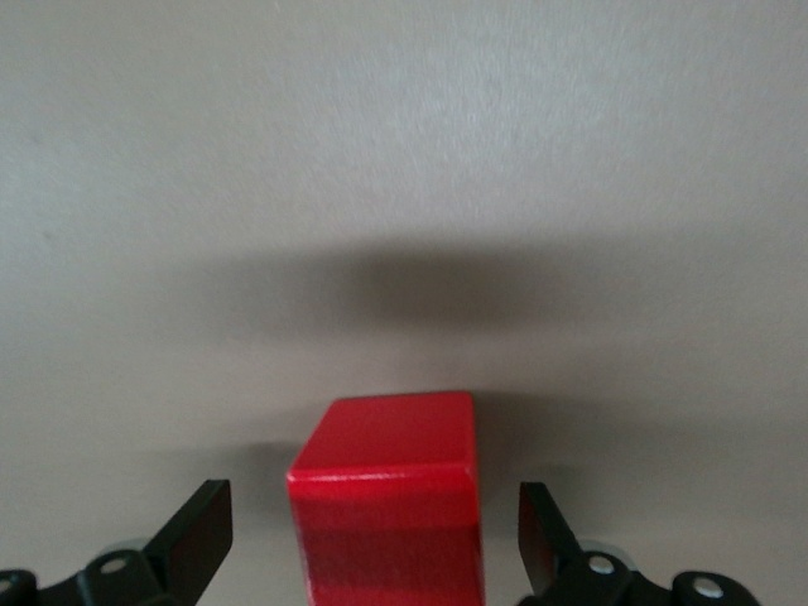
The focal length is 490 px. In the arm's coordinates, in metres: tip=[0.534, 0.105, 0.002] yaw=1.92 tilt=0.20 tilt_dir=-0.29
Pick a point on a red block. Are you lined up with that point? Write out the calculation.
Red block: at (386, 504)
Going straight down, the gripper lands at: (377, 493)
Offset right in the image: about 0.011 m
Offset up in the image: about 0.026 m (as if seen from straight overhead; perspective puts the point's pixel below the landing spot)
Image right, in the arm's axes = (cos(yaw), sin(yaw)) = (cos(1.92), sin(1.92)) = (-0.342, 0.940)
Image up, in the arm's axes = (-sin(yaw), cos(yaw)) = (-0.940, -0.342)
Move = offset right * image right + offset up * image up = 0.011 * (-0.342, 0.940) + 0.026 * (-0.940, -0.342) = (-0.028, 0.001) m
New position = tip + move = (0.534, 0.105) + (-0.028, 0.001) = (0.506, 0.106) m
Length of the move = sqrt((-0.028)^2 + 0.001^2) = 0.028 m
Lined up (within 0.02 m)? 0.028 >= 0.02, so no
